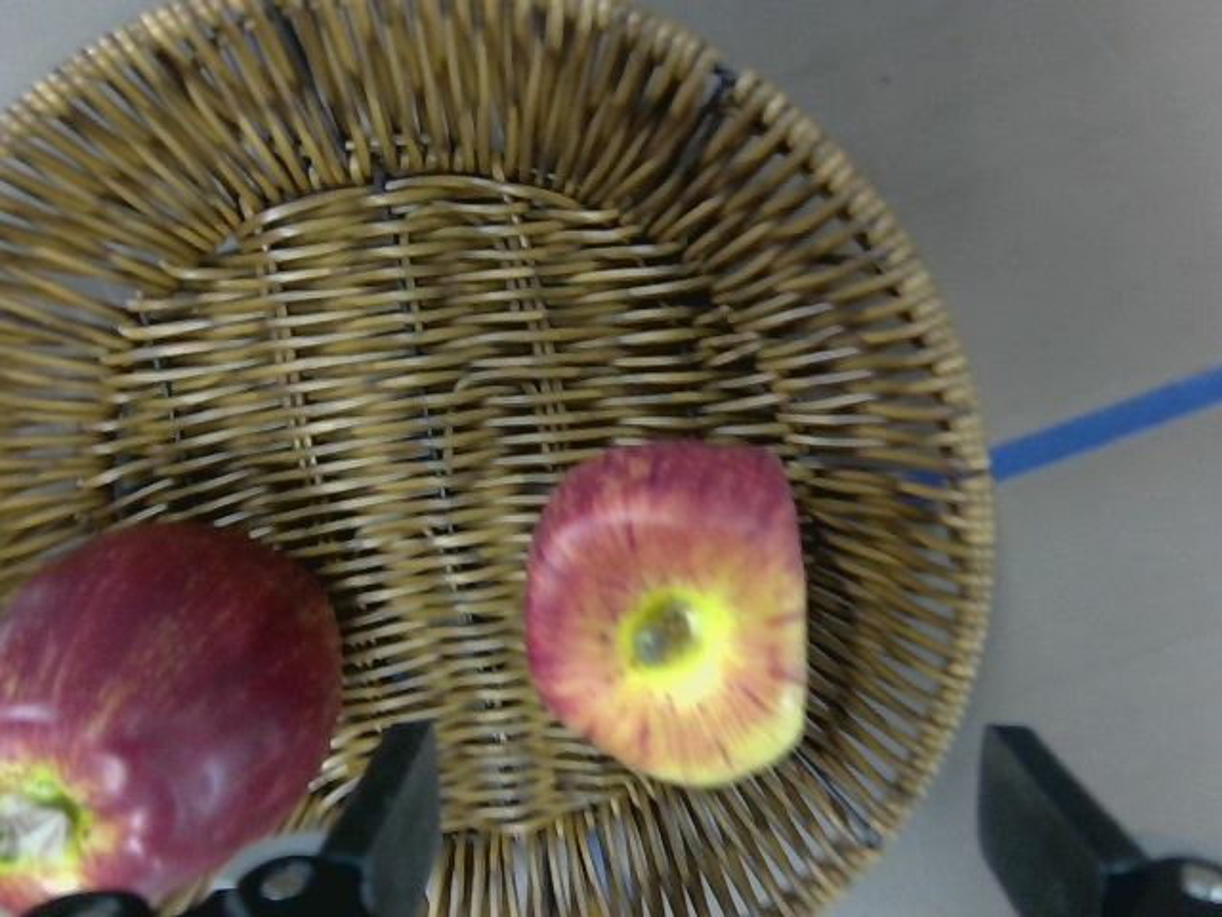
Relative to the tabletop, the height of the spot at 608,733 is 6 cm.
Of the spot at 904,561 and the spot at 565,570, the spot at 565,570 is higher.
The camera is 22 cm above the tabletop.
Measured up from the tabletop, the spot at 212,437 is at 0 cm.
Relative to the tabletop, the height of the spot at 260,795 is 6 cm.
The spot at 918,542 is 2 cm above the tabletop.
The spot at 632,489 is 5 cm above the tabletop.
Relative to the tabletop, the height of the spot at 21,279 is 2 cm.
